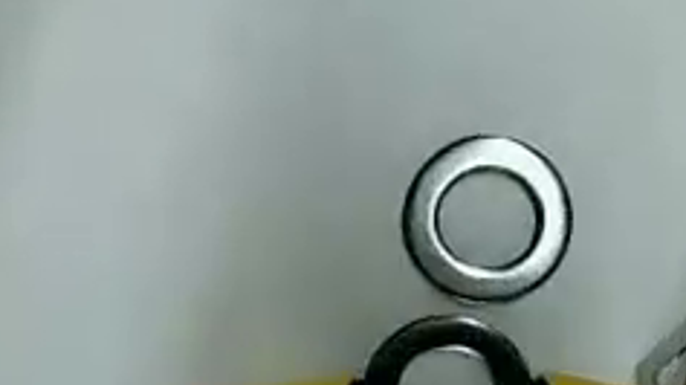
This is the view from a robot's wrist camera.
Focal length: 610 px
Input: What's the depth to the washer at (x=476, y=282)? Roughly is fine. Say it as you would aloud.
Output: Thirteen centimetres.
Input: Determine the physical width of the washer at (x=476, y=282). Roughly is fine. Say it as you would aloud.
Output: Four centimetres.
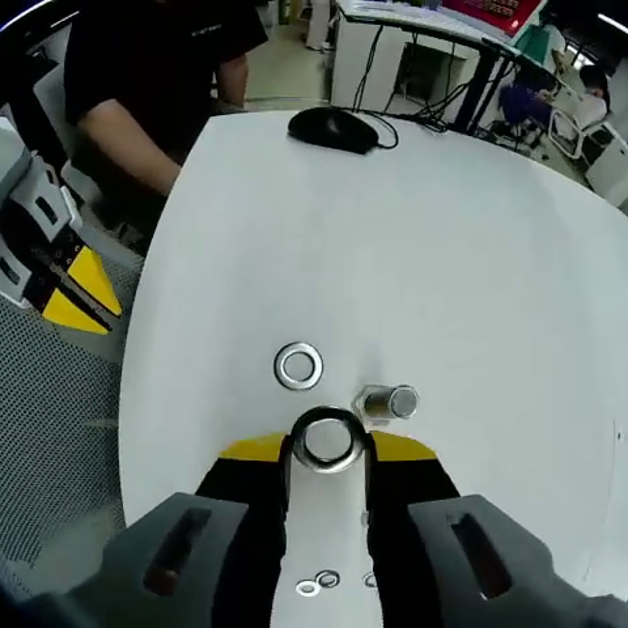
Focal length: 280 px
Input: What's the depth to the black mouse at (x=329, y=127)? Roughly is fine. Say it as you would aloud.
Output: Twenty-eight centimetres.
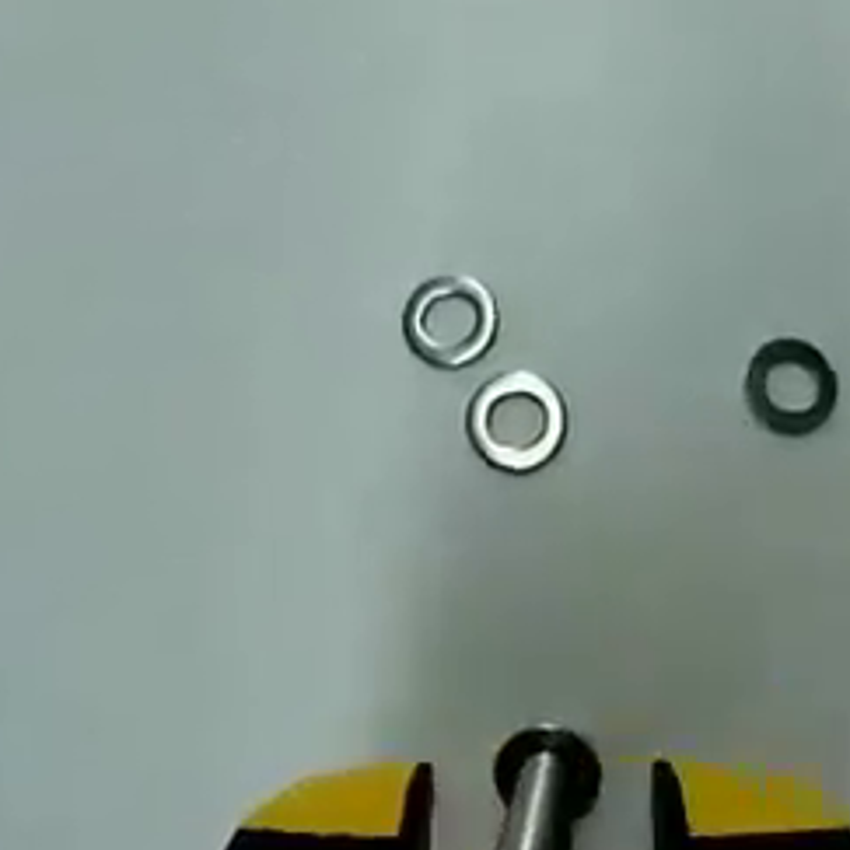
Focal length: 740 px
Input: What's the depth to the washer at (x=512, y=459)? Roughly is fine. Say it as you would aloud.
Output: Fourteen centimetres.
